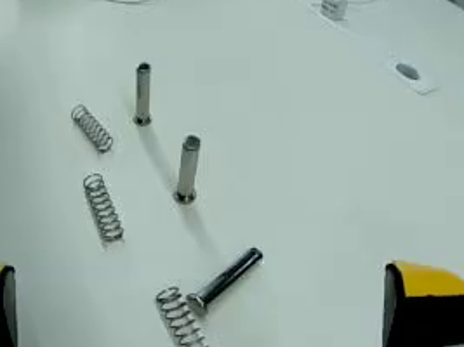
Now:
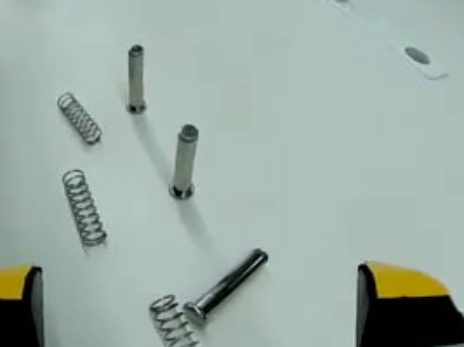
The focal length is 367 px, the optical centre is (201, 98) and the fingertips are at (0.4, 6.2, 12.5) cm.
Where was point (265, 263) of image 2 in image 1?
[259, 261]
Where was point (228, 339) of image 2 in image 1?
[226, 328]
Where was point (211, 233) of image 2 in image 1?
[211, 233]
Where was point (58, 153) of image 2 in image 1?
[70, 161]
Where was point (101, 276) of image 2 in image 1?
[117, 268]
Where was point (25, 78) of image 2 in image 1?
[38, 91]
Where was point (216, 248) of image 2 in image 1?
[215, 247]
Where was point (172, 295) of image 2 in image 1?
[176, 287]
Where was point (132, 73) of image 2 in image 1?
[140, 88]
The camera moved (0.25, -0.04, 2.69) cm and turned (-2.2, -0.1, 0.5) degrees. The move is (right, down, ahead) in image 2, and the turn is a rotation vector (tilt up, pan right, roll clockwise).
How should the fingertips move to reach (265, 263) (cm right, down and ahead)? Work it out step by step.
In image 1: (259, 261)
Lens distortion: significant, but it mostly cancels in the depth
With the camera's turn undone = (259, 261) rotated by (2.2, 0.1, -0.5) degrees = (260, 244)
Parallax in y = 244 - 263 = -19 px
Pixels from centre = 244 - 98 = 146 px
Depth = (focal length * move down - pixels from centre * move ahead) / parallax = (367 * (-0.04) - 146 * 2.69) / (-19) = (-14.68 - 392.74) / (-19) = -407.42 / (-19) = 21.4 cm
Right of the camera ≈ 4.1 cm
Down from the camera ≈ 10.6 cm
From the fingertips = (right, down, depth) - fingertips = (4.1, 10.6, 21.4) - (0.4, 6.2, 12.5) = (3.7, 4.4, 8.9) cm
If I closed now, would that point be between the fingertips? no
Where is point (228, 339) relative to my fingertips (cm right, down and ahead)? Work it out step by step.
In image 1: (226, 328)
Lens distortion: too large to triangulate
Depth by eye ≈ 16.8 cm
Right of the camera ≈ 1.5 cm
Down from the camera ≈ 13.1 cm
From the fingertips = (right, down, depth) - fingertips = (1.5, 13.1, 16.8) - (0.4, 6.2, 12.5) = (1.1, 6.9, 4.3) cm
If I closed now, would that point be between the fingertips? no
